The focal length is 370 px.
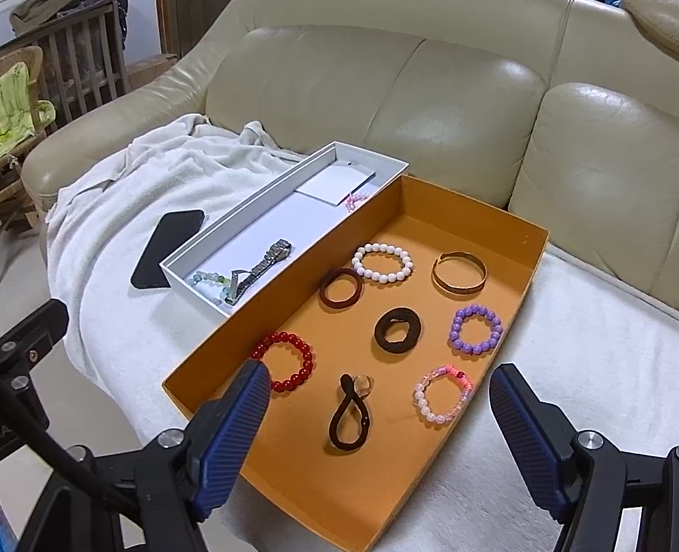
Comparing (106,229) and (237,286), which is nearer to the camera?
(237,286)

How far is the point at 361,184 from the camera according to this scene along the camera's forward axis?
52.6 centimetres

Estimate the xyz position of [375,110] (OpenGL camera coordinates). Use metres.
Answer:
(0.055, 0.269, -0.549)

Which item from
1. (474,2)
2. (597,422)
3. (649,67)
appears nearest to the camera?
(597,422)

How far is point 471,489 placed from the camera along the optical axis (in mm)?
240

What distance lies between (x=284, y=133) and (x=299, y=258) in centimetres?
38.9

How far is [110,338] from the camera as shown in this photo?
1.256ft

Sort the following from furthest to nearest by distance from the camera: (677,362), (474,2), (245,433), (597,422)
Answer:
1. (474,2)
2. (677,362)
3. (597,422)
4. (245,433)

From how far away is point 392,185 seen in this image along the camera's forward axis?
16.94 inches

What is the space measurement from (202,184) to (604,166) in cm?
60.5

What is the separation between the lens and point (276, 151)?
623 millimetres

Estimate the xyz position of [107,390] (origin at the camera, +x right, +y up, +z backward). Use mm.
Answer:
(-320, -155, -408)

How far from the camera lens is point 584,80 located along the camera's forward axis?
0.442 m

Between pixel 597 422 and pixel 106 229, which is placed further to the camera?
pixel 106 229

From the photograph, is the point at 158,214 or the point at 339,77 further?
the point at 339,77

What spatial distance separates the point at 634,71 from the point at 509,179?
0.319m

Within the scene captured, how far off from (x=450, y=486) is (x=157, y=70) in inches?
96.40

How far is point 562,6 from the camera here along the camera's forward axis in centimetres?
42.6

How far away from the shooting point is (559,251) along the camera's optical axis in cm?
43.4

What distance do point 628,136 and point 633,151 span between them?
0.026 m

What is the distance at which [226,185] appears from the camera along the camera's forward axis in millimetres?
549

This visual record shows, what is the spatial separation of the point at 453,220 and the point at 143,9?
8.919ft

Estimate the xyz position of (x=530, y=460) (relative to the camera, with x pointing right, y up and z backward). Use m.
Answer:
(0.050, -0.051, -0.080)
